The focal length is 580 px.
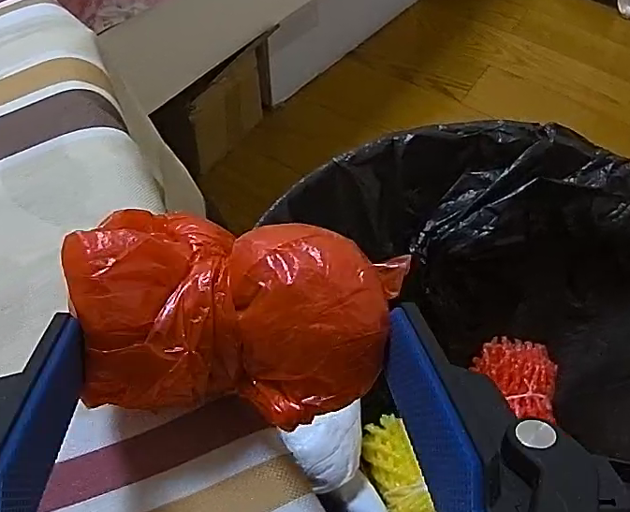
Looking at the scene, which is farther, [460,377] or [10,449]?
[460,377]

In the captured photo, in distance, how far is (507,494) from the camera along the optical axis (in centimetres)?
7.4

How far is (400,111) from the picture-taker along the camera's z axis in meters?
1.180

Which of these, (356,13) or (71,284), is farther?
(356,13)

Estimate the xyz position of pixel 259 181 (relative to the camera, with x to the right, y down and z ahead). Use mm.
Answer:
(-102, -139, 1058)

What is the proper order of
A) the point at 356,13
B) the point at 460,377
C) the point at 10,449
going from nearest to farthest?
1. the point at 10,449
2. the point at 460,377
3. the point at 356,13

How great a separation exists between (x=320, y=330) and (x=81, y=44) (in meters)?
0.217

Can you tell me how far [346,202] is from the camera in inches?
11.51

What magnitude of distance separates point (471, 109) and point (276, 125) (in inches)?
16.73

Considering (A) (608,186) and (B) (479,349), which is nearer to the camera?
(A) (608,186)

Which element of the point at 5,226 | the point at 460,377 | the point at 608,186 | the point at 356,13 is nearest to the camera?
the point at 460,377

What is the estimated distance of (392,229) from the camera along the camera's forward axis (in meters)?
0.307

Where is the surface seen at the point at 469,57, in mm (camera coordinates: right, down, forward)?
(386, -467, 1304)

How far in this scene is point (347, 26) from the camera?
1.238 metres

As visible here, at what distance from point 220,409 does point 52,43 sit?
20.6 cm

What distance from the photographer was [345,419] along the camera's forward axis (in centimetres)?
26.6

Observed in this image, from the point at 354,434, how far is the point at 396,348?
166mm

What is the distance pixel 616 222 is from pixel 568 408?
0.108 meters

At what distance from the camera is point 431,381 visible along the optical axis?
0.318 feet

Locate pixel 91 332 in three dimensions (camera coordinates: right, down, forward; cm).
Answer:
(-4.5, 1.7, 11.1)

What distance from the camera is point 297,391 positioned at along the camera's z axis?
0.118m

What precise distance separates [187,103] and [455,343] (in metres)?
0.720

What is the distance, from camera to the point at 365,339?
0.377ft
